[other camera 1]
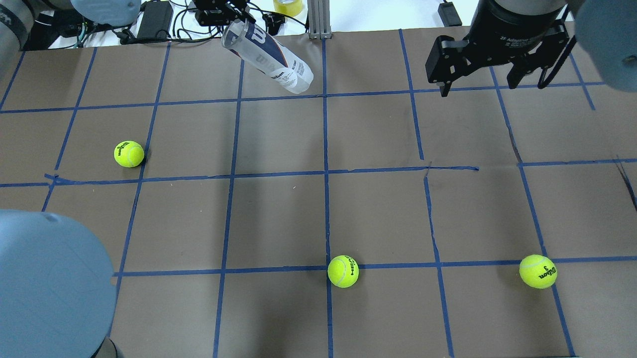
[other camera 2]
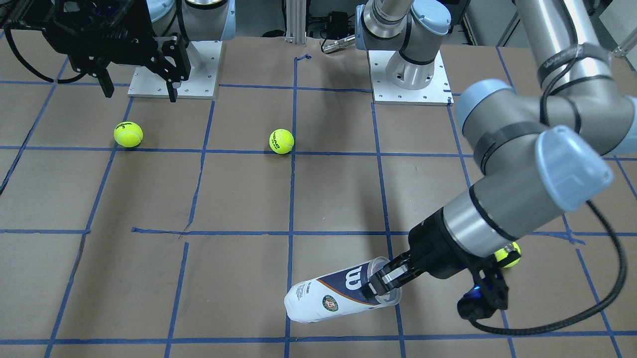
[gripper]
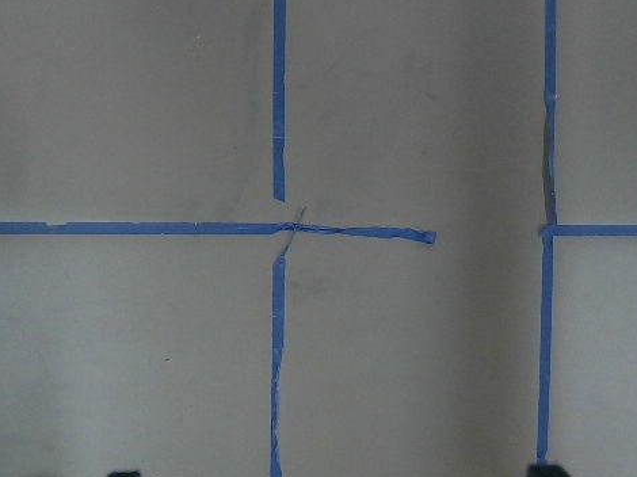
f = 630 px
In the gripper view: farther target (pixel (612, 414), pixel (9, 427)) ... Pixel (612, 414)
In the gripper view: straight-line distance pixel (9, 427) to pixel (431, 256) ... 15 inches
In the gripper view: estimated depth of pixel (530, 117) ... 22 inches
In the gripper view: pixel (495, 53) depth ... 22 inches
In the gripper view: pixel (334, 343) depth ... 21 inches
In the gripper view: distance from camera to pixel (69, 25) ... 20 inches
